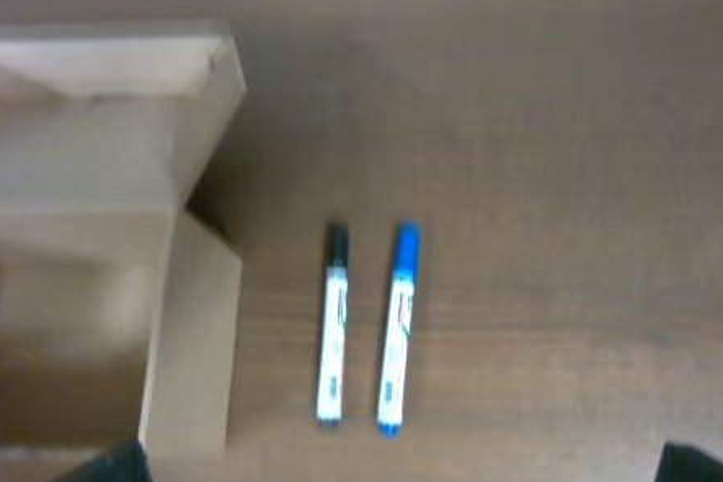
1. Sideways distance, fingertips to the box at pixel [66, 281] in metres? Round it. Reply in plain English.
0.26m left, approximately.
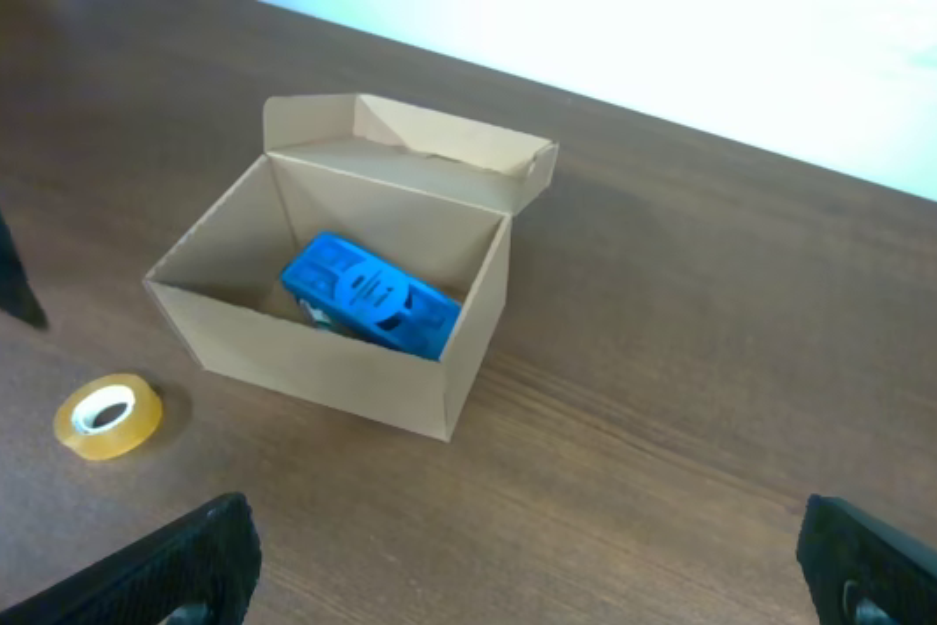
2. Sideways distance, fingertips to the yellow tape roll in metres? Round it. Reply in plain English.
0.29m left, approximately.
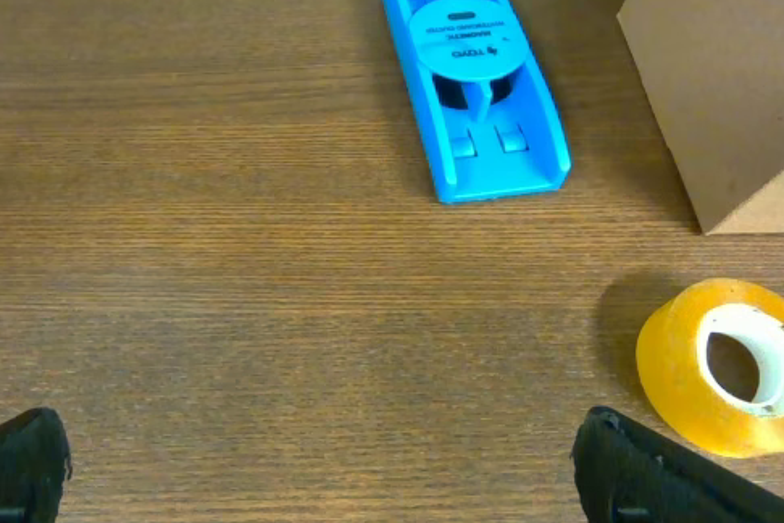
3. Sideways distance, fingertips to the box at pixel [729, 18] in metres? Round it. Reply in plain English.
0.15m right, approximately.
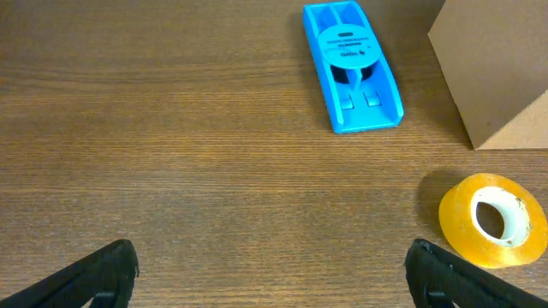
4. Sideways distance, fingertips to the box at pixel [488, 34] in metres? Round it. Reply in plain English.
0.15m right, approximately.
